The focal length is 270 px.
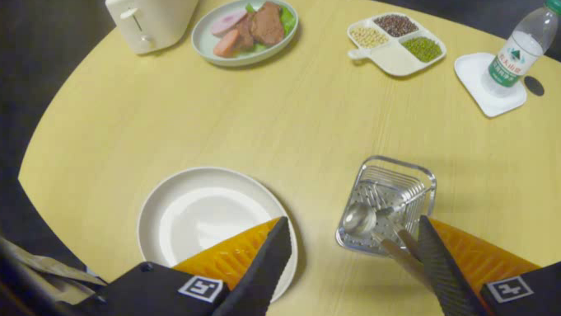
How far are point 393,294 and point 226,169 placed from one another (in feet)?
0.870

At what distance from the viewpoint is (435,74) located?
0.374 meters

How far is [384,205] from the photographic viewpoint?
31.0cm

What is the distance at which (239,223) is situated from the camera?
0.325 meters

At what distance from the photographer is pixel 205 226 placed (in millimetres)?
329

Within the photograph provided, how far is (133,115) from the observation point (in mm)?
433

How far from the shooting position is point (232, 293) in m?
0.086

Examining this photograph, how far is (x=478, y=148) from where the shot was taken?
321 mm

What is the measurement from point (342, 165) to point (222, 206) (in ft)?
0.546

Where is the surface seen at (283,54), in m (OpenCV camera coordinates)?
(-0.002, -0.200, 0.436)

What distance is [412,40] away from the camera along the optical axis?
0.398 m

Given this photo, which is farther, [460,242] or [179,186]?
[179,186]

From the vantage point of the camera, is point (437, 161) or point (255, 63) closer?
point (437, 161)

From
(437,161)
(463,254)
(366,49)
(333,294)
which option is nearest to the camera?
(463,254)

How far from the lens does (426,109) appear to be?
0.357 metres

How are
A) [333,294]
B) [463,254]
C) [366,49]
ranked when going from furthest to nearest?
[366,49] > [333,294] > [463,254]

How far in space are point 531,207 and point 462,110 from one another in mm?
216

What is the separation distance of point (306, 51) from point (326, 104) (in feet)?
0.426

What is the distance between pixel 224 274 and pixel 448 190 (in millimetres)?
323

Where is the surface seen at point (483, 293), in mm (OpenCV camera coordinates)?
(61, 58, 62)

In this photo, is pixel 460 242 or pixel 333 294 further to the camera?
pixel 333 294

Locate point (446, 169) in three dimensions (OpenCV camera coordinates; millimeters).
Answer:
(224, 25, 321)

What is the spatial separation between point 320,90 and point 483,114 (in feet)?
0.892
